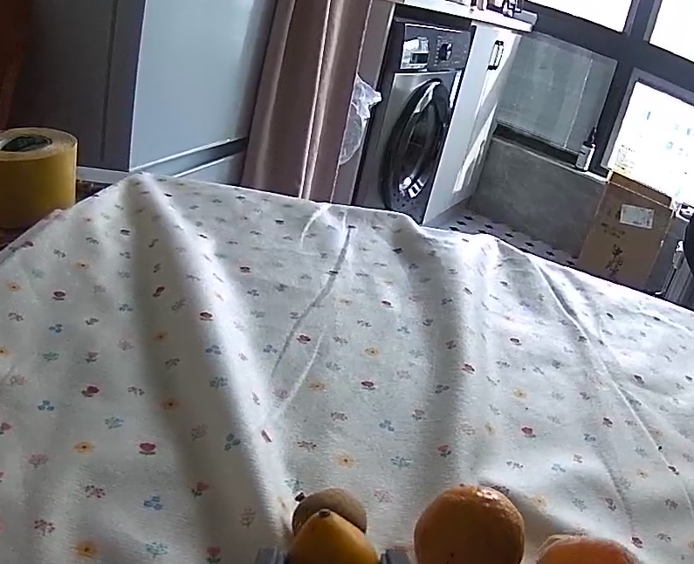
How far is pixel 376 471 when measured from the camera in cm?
26.2

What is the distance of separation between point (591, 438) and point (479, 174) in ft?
8.619

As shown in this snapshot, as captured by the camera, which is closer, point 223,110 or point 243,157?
point 223,110

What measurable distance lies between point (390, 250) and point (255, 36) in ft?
2.537

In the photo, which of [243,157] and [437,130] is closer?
[243,157]

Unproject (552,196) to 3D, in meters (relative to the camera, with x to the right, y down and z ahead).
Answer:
(0.878, -0.394, 2.710)

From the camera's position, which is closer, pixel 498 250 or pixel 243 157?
pixel 498 250

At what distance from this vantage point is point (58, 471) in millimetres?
220

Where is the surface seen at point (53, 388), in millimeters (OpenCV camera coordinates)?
(-129, 43, 262)

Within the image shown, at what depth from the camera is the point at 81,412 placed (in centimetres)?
25.3

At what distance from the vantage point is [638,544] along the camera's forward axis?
9.95 inches

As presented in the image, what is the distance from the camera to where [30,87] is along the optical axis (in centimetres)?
92.4

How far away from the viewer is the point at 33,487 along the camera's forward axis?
0.689 ft

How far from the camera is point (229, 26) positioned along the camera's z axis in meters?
1.015

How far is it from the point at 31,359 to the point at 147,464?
0.286ft

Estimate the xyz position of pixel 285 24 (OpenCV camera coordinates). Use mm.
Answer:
(-108, -471, 1112)

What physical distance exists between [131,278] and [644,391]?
316mm

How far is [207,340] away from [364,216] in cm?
25.1

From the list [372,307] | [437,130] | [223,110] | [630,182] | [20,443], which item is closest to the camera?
[20,443]

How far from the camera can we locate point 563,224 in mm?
2707

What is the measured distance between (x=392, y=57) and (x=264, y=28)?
54.8cm

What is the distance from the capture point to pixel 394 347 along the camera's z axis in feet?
1.148

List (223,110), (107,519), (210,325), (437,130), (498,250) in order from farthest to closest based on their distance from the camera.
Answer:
1. (437,130)
2. (223,110)
3. (498,250)
4. (210,325)
5. (107,519)
